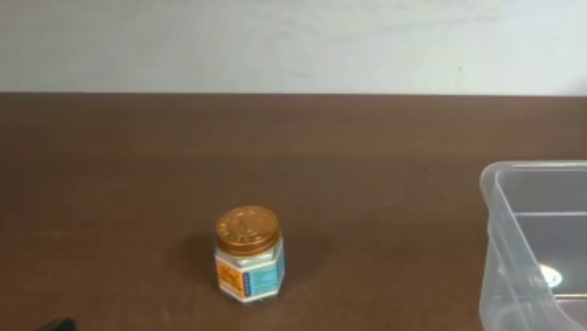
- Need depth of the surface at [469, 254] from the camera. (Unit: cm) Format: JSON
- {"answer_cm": 37.1}
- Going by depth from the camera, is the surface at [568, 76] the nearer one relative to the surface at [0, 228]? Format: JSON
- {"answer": false}
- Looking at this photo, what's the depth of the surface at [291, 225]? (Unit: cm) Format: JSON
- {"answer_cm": 41.2}
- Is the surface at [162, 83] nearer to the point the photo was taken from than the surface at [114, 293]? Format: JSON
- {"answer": false}
